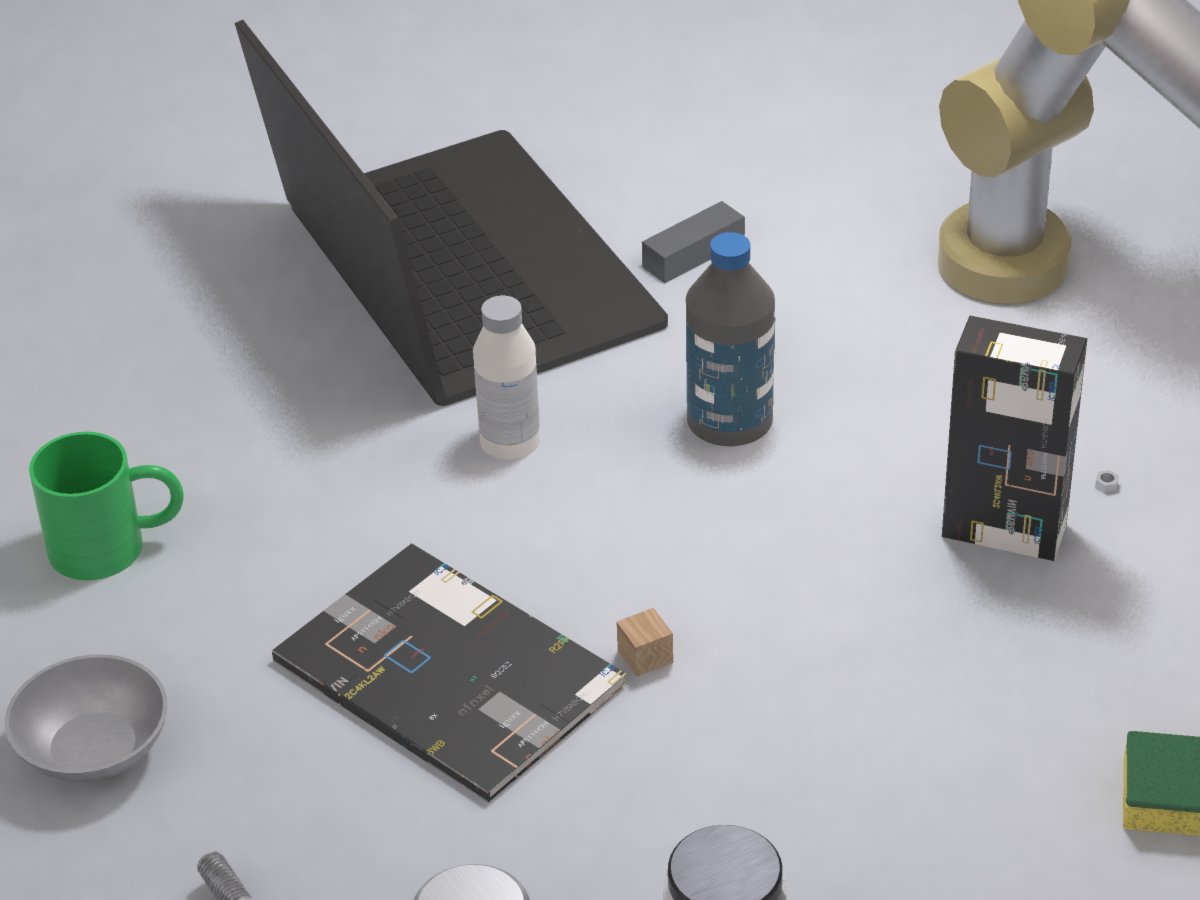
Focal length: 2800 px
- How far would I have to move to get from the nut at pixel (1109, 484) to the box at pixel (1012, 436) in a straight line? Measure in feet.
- 0.5 feet.
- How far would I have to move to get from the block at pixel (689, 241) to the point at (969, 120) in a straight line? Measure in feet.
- 0.9 feet.
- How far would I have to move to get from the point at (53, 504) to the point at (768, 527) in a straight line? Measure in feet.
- 1.7 feet.
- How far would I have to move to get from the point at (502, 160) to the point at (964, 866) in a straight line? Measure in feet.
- 2.8 feet.
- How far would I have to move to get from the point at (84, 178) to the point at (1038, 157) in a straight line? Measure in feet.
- 2.8 feet.
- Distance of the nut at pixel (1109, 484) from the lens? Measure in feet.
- 7.0 feet.
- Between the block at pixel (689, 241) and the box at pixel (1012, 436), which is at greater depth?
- The block.
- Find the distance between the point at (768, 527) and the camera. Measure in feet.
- 7.0 feet.
